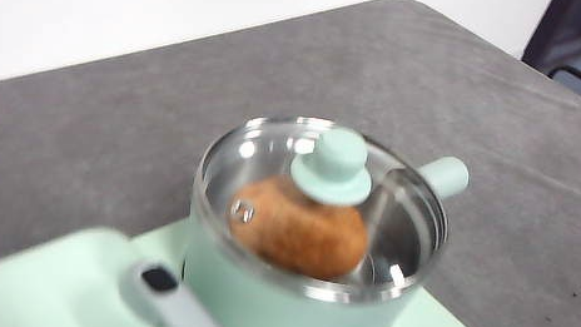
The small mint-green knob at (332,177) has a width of 1.7 in.
